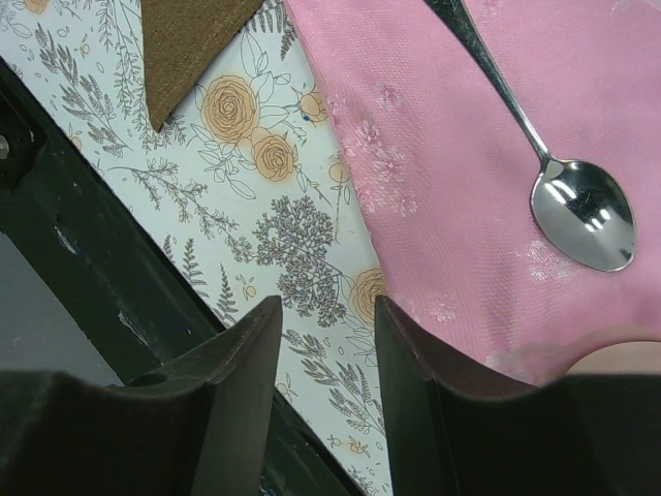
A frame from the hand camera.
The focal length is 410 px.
Of pixel (196, 216) and pixel (467, 217), the lower depth value goes to pixel (467, 217).
As far as I can tell, the spoon @ (578, 212) is 0.176 m from the camera.
Measured from the camera, pixel (277, 293) is 0.266 m away.
Pixel (390, 293) lies at roughly 0.213 m from the camera.
The camera depth at pixel (331, 270) is 0.248 m.
The range from the camera to pixel (245, 222) is 0.262 m.
